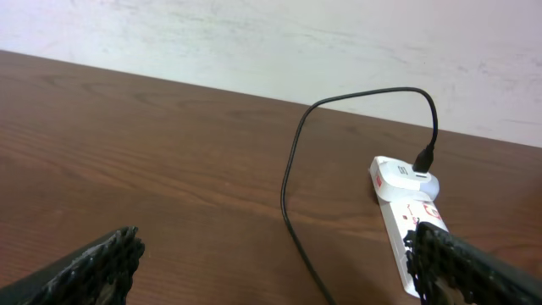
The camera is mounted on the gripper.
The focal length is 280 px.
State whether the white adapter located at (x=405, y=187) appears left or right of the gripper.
Right.
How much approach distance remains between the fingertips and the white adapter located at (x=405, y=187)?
20.1 cm.
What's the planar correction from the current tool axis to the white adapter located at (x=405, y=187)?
Right 15.7 cm; down 10.0 cm.
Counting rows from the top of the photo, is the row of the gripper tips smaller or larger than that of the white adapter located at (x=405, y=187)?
Larger.
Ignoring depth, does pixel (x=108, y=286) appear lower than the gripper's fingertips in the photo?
Yes.
